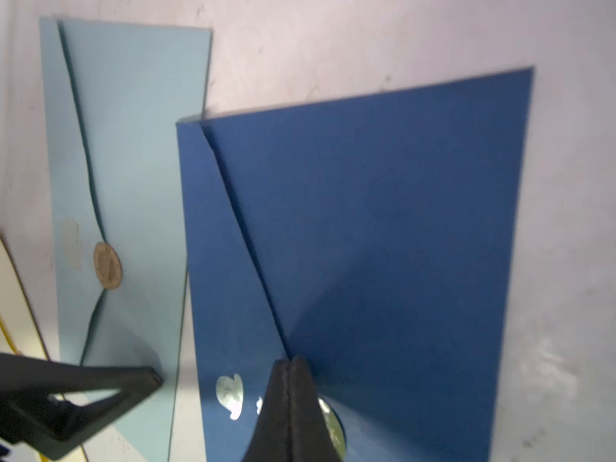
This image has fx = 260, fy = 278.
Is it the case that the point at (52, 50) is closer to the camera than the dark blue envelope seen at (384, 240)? no
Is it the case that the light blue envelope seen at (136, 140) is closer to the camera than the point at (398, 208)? no
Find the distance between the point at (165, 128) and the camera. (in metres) 0.105 m
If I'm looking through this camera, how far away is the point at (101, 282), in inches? 5.6 in
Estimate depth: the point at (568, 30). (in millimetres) 59 mm
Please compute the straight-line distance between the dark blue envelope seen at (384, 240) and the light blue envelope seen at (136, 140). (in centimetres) 11.5 cm
